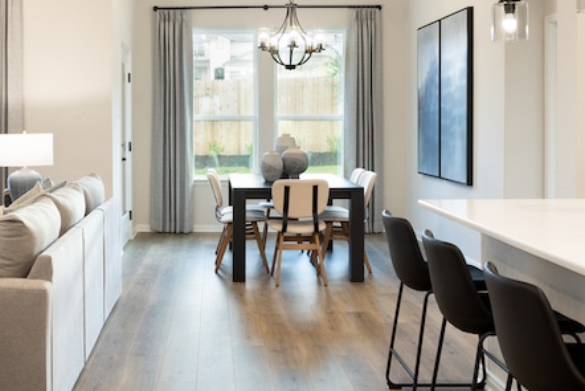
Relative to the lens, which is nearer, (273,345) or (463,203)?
(463,203)

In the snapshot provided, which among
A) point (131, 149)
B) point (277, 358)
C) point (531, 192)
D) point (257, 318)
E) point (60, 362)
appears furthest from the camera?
point (131, 149)

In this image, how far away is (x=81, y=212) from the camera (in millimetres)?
4110

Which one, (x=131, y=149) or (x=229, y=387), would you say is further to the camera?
(x=131, y=149)

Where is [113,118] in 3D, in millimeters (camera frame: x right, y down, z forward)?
(-1542, -657, 6429)

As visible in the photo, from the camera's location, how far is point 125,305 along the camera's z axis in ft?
16.7

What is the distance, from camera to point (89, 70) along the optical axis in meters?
6.30

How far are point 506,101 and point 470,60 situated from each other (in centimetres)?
77

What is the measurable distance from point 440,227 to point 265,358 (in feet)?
11.9

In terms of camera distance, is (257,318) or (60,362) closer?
(60,362)

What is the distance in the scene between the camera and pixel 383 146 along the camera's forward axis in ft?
28.3

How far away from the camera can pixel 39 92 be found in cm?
631

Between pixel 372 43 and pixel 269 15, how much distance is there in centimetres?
116

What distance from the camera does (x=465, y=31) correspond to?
6.33m

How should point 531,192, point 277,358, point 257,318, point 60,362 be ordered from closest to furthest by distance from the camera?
1. point 60,362
2. point 277,358
3. point 257,318
4. point 531,192

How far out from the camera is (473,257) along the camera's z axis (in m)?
6.32

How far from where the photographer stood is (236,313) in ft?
16.4

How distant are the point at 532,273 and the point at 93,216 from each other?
2292mm

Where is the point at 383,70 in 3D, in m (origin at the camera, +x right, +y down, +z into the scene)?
(0.96, -1.37, 8.56)

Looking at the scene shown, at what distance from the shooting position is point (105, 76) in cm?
632

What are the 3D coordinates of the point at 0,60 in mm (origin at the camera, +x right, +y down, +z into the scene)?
(-2474, -1141, 6189)

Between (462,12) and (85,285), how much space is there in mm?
4000

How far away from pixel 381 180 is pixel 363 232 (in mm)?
2746
